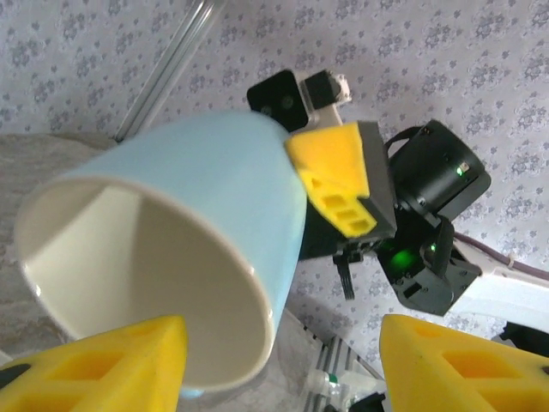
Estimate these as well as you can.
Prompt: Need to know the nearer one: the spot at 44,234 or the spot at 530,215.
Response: The spot at 44,234

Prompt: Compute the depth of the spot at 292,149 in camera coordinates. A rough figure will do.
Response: 14 cm

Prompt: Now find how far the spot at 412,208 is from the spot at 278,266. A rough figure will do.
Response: 20 cm

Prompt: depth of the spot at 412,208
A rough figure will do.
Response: 27 cm

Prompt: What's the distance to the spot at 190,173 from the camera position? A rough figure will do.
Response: 9 cm

